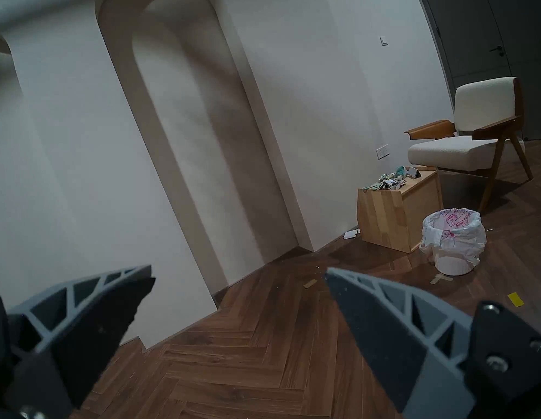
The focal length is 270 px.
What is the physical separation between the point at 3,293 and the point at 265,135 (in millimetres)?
1944

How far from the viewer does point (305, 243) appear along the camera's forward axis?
78.92 inches

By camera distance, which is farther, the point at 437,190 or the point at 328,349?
the point at 437,190

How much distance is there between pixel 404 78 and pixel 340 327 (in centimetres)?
258.6

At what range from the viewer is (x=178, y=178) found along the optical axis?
164.7cm

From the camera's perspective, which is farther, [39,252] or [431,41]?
[431,41]

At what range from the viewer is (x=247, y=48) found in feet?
5.18

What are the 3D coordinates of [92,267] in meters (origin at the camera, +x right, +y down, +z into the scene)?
(-1.057, 0.356, 1.436)

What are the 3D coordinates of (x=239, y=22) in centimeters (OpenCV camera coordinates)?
(-17.9, -118.3, 153.4)

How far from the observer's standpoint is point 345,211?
2083mm

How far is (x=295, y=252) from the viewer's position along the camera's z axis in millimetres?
2040

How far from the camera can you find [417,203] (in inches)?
60.56

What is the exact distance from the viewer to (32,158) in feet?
4.00

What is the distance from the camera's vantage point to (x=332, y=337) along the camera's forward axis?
3.900 feet

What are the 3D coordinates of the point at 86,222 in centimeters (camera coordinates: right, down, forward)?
(-95.5, 7.9, 124.7)

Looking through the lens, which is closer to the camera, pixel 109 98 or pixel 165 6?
pixel 109 98

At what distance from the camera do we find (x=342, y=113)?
6.509 feet

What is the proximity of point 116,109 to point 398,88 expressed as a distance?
2.59 meters

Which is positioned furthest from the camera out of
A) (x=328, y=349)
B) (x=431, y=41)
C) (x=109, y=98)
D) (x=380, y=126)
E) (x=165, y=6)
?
(x=431, y=41)

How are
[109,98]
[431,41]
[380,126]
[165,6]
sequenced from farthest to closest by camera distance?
1. [431,41]
2. [380,126]
3. [165,6]
4. [109,98]

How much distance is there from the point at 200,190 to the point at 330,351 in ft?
3.89

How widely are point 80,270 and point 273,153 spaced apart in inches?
57.05

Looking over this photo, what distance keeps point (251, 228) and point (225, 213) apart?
234 mm
